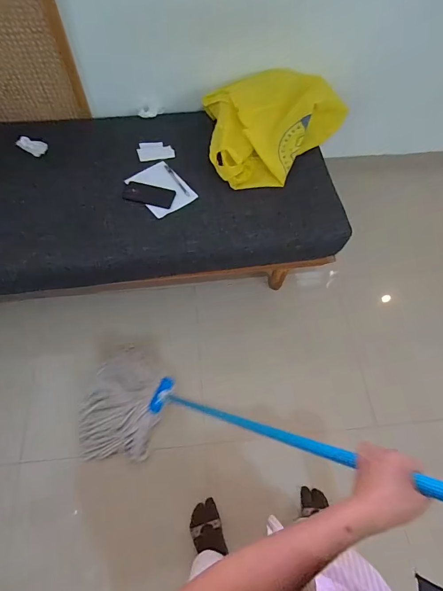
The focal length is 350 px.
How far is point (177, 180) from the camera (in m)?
1.206
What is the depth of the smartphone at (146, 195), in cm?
118.0
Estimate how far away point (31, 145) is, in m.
1.221
